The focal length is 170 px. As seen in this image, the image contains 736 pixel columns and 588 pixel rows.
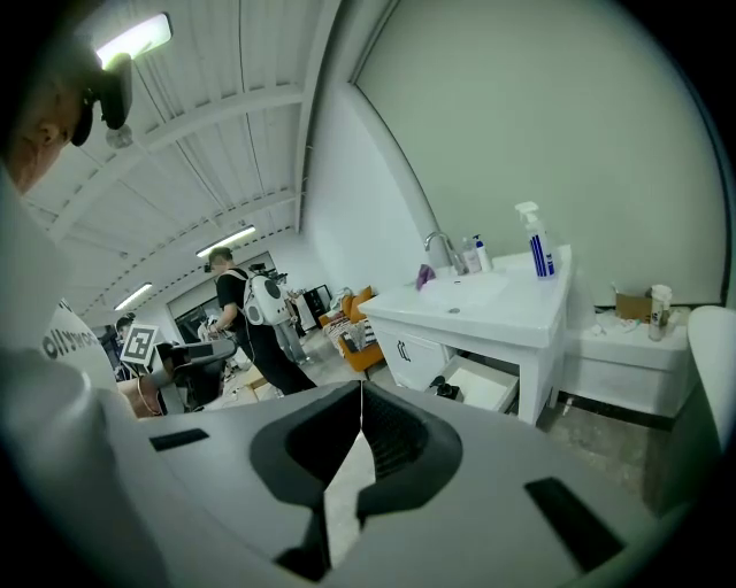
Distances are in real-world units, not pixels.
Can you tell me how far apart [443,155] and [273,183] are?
2636mm

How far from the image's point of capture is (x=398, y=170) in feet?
3.324

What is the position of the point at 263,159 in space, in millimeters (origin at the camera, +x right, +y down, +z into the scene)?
(-1300, -1796, 1712)

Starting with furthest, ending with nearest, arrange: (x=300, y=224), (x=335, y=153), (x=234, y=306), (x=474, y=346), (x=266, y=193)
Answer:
(x=300, y=224) → (x=266, y=193) → (x=335, y=153) → (x=234, y=306) → (x=474, y=346)

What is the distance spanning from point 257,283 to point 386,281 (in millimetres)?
1170

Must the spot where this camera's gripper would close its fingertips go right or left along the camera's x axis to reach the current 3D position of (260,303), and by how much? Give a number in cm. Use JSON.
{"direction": "left", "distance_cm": 78.6}

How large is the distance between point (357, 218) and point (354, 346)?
1239 mm

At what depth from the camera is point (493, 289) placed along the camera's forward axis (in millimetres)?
537

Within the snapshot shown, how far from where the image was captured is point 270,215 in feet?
10.549

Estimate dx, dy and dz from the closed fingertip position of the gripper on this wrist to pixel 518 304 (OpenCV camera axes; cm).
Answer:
(39.9, -3.3, 25.1)

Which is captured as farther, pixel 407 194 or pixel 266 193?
pixel 266 193

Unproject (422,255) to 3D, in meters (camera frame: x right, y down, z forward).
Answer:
(0.398, -0.283, 1.129)

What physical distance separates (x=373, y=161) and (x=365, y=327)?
4.412 feet

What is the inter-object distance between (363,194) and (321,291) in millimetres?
3370

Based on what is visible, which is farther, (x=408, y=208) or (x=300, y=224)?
(x=300, y=224)

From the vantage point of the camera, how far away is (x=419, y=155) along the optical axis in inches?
36.23

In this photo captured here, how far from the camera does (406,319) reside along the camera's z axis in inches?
26.23

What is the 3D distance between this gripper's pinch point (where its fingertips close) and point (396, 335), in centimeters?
83.7

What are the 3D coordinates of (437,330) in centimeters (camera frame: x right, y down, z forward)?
(25.7, 11.6, 57.5)

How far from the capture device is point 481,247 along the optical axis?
66.4 cm

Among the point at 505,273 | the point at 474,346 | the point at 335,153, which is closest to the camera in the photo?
the point at 474,346

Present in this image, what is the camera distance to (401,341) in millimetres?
879

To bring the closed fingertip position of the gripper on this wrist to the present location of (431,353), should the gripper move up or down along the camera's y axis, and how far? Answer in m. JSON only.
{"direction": "down", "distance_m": 0.181}

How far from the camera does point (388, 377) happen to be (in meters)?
1.539

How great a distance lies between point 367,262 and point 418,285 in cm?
93.4

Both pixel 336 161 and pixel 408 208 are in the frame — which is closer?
pixel 408 208

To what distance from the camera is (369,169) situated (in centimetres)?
114.5
